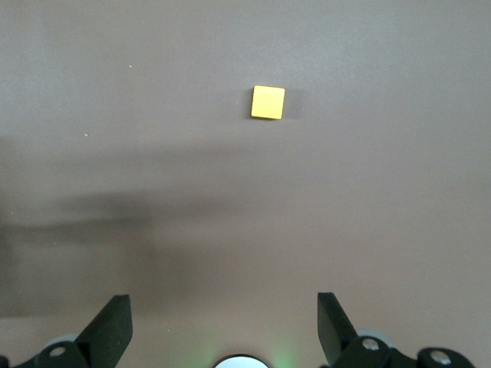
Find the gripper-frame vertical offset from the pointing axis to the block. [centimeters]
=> up 15.0
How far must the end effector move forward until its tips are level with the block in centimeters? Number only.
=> 38.0
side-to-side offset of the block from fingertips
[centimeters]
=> right 5.2
